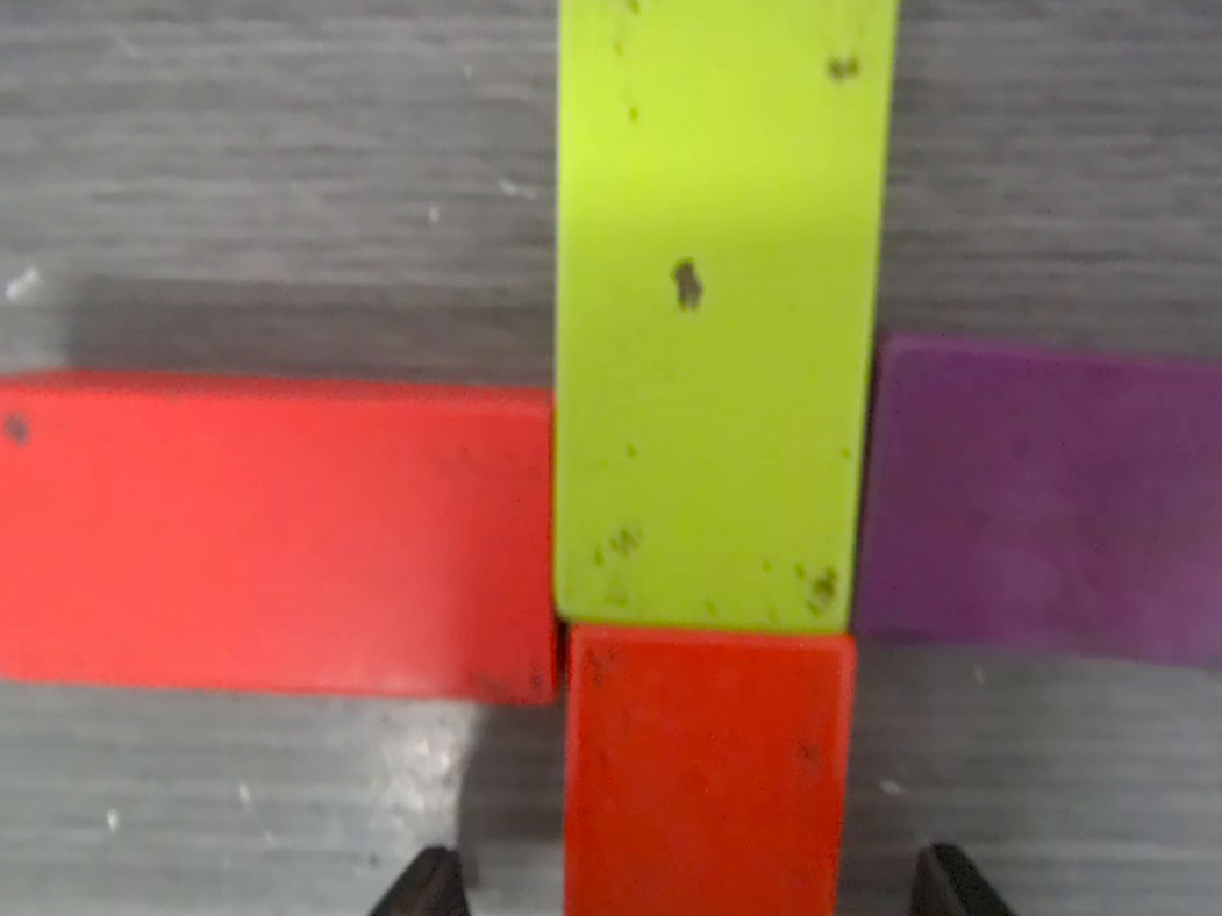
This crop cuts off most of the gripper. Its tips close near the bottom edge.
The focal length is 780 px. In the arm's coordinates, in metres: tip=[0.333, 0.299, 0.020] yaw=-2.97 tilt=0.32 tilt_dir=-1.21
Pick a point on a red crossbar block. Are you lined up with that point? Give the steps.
Red crossbar block: at (255, 539)
Where the gripper would land: (706, 883)
Offset right in the picture ≈ -0.044 m
Offset up in the picture ≈ 0.043 m
Picture right, in the arm's axes = (cos(yaw), sin(yaw)) = (cos(-2.97), sin(-2.97)) = (-0.985, -0.171)
Picture up, in the arm's axes = (-sin(yaw), cos(yaw)) = (0.171, -0.985)
Move = offset right * picture right + offset up * picture up = -0.044 * (-0.985, -0.171) + 0.043 * (0.171, -0.985) = (0.051, -0.035) m
Goal = tip + move = (0.333, 0.299) + (0.051, -0.035) = (0.384, 0.264) m
Distance to move = sqrt(0.051^2 + (-0.035)^2) = 0.062 m
Lined up (within 0.02 m)? 0.062 >= 0.02, so no
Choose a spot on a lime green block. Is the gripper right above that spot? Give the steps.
Lime green block: at (721, 267)
Where the gripper would land: (706, 883)
Offset right in the picture ≈ 0.002 m
Offset up in the picture ≈ 0.068 m
Picture right, in the arm's axes = (cos(yaw), sin(yaw)) = (cos(-2.97), sin(-2.97)) = (-0.985, -0.171)
Picture up, in the arm's axes = (-sin(yaw), cos(yaw)) = (0.171, -0.985)
Move = offset right * picture right + offset up * picture up = 0.002 * (-0.985, -0.171) + 0.068 * (0.171, -0.985) = (0.010, -0.067) m
Goal = tip + move = (0.333, 0.299) + (0.010, -0.067) = (0.343, 0.232) m
Distance to move = sqrt(0.010^2 + (-0.067)^2) = 0.068 m
Lined up (within 0.02 m)? 0.068 >= 0.02, so no
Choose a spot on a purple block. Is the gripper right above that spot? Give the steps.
Purple block: at (1165, 509)
Where the gripper would land: (706, 883)
Offset right in the picture ≈ 0.044 m
Offset up in the picture ≈ 0.047 m
Picture right, in the arm's axes = (cos(yaw), sin(yaw)) = (cos(-2.97), sin(-2.97)) = (-0.985, -0.171)
Picture up, in the arm's axes = (-sin(yaw), cos(yaw)) = (0.171, -0.985)
Move = offset right * picture right + offset up * picture up = 0.044 * (-0.985, -0.171) + 0.047 * (0.171, -0.985) = (-0.035, -0.054) m
Goal = tip + move = (0.333, 0.299) + (-0.035, -0.054) = (0.298, 0.245) m
Distance to move = sqrt((-0.035)^2 + (-0.054)^2) = 0.064 m
Lined up (within 0.02 m)? 0.064 >= 0.02, so no
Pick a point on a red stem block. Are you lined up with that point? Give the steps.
Red stem block: at (708, 738)
Where the gripper would land: (706, 883)
Offset right in the picture ≈ 0.000 m
Offset up in the picture ≈ 0.026 m
Picture right, in the arm's axes = (cos(yaw), sin(yaw)) = (cos(-2.97), sin(-2.97)) = (-0.985, -0.171)
Picture up, in the arm's axes = (-sin(yaw), cos(yaw)) = (0.171, -0.985)
Move = offset right * picture right + offset up * picture up = 0.000 * (-0.985, -0.171) + 0.026 * (0.171, -0.985) = (0.004, -0.026) m
Goal = tip + move = (0.333, 0.299) + (0.004, -0.026) = (0.337, 0.273) m
Distance to move = sqrt(0.004^2 + (-0.026)^2) = 0.026 m
Lined up (within 0.02 m)? 0.026 >= 0.02, so no
